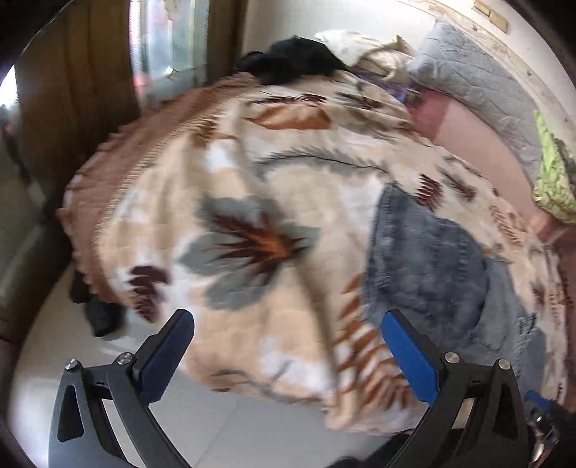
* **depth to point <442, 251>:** 19.1 cm
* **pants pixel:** <432, 266>
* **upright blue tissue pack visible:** False
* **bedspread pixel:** <251, 215>
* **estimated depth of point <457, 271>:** 17.9 cm
